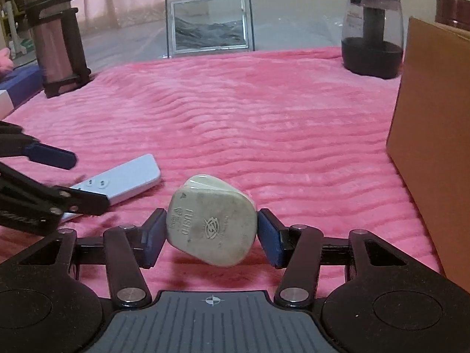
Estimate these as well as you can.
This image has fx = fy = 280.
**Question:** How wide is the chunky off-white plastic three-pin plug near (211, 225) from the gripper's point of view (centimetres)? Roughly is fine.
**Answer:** 4 cm

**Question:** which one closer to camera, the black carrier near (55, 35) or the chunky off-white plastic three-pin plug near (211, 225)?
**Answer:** the chunky off-white plastic three-pin plug

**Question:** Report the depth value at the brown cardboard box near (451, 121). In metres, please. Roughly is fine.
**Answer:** 0.13 m

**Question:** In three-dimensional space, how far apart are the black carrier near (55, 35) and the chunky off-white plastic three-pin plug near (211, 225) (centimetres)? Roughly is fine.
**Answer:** 58 cm

